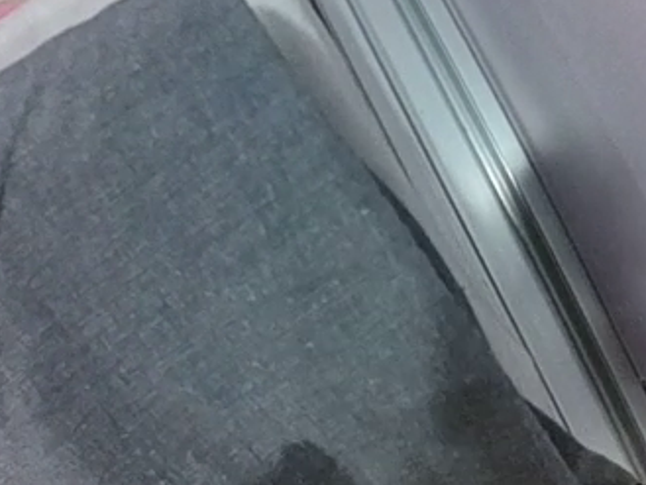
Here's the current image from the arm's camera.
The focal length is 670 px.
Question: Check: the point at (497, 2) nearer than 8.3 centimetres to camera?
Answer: no

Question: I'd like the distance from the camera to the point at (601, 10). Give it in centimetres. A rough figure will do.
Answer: 15 centimetres

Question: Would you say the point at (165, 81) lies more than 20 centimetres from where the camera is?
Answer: no

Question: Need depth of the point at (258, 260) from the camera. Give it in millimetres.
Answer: 138 millimetres

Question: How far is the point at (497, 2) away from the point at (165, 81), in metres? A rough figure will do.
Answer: 0.12 metres

